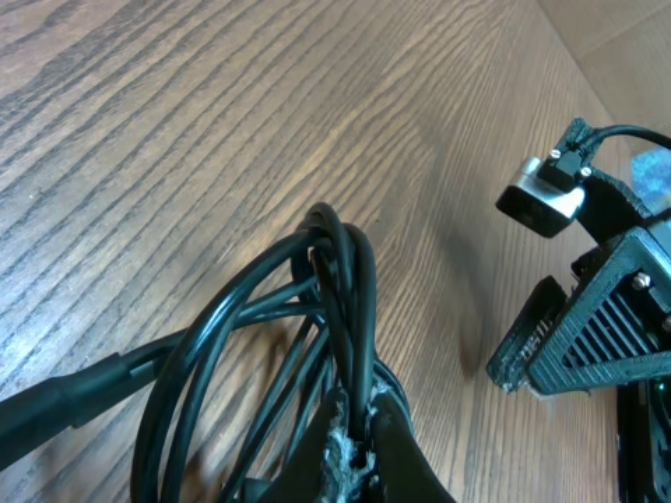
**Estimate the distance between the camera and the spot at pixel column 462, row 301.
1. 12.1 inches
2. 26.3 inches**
1. 12.1 inches

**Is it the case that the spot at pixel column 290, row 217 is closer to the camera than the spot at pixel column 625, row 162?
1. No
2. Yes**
2. Yes

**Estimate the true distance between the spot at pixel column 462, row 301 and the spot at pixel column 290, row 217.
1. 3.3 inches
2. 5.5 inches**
2. 5.5 inches

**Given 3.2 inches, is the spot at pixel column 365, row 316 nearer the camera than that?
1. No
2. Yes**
1. No

